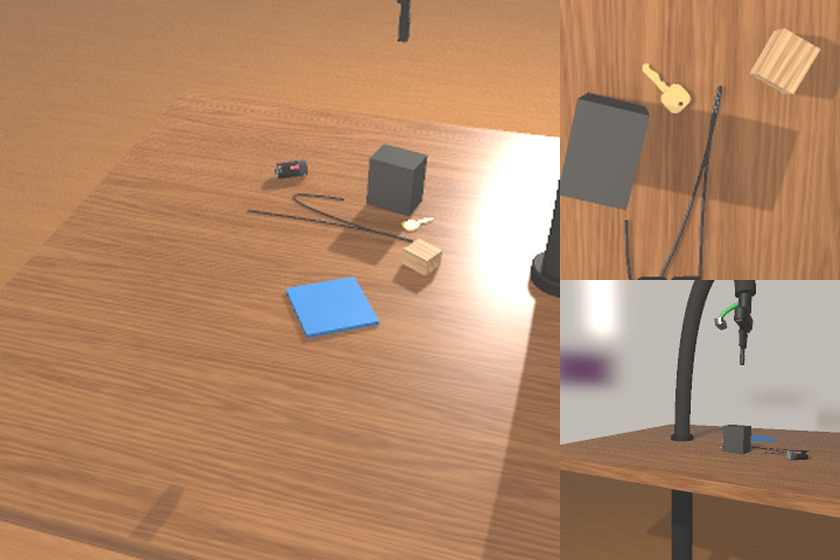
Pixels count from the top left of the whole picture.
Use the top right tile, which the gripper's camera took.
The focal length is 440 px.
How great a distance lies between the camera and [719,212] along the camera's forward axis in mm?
414

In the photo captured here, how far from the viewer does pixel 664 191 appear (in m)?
0.402

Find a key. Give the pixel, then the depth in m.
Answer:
(669, 93), 0.385 m

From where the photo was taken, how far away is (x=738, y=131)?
1.327 ft

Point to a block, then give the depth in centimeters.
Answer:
(604, 151), 30.7 centimeters

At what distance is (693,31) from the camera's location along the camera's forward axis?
38.4 cm
